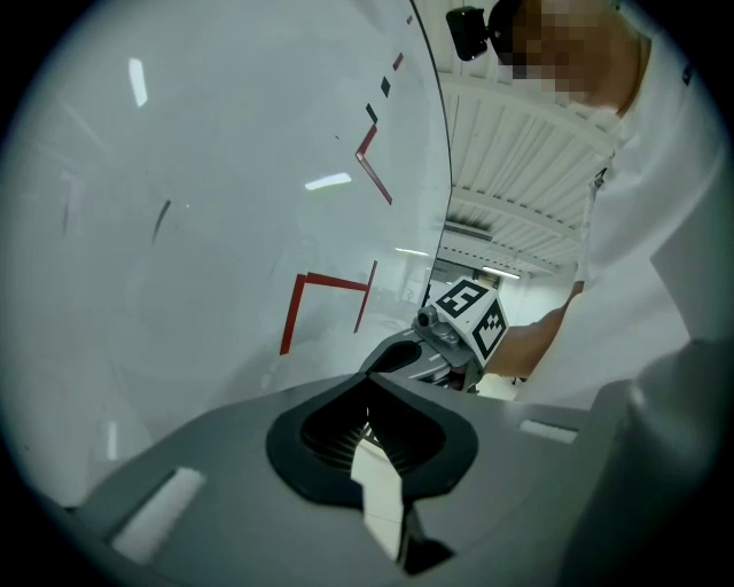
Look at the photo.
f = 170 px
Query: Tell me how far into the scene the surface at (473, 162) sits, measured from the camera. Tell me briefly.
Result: It's about 5.6 feet away.
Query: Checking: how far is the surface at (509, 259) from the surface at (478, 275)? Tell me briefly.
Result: roughly 3.8 feet
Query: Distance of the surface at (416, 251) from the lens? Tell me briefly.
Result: Roughly 1.6 feet from the viewpoint.
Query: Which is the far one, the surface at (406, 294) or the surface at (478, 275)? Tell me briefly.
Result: The surface at (478, 275) lies farther out.
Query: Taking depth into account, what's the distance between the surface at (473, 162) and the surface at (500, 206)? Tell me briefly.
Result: Best guess: 3.2 feet.
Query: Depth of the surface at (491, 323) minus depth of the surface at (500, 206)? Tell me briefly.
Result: Just about -6.7 feet.
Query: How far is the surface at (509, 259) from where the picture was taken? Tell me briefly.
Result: About 12.3 feet from the camera.
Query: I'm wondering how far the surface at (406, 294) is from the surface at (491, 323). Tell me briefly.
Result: That's roughly 1.1 feet.
